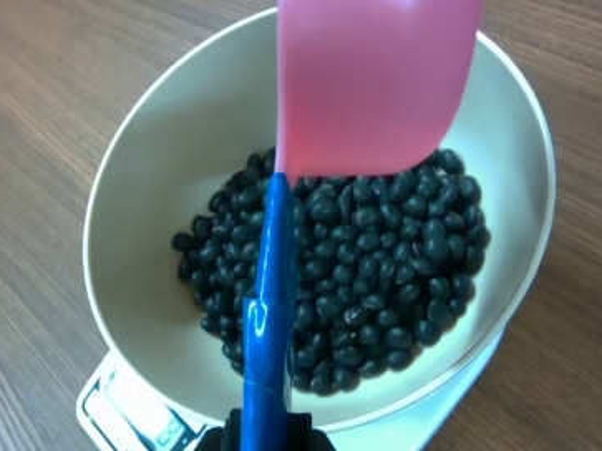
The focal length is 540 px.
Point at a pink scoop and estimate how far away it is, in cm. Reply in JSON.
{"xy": [378, 17], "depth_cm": 10.1}
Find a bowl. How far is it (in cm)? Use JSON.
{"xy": [201, 118], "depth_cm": 24.5}
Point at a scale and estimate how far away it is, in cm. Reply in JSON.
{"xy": [143, 433], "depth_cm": 26.8}
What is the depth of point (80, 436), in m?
0.302
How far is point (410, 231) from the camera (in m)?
0.212
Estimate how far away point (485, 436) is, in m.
0.228
